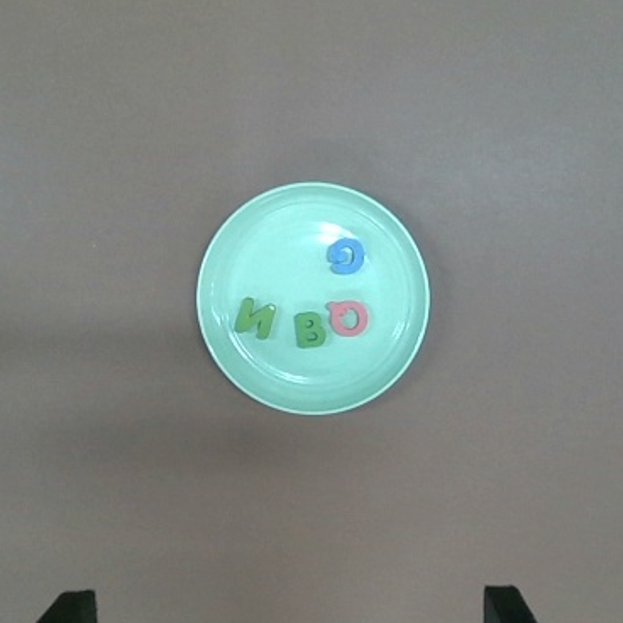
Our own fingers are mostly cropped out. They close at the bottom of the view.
1. What's the approach-axis offset to the green plate @ (315, 385) from the fingertips?
About 424 mm
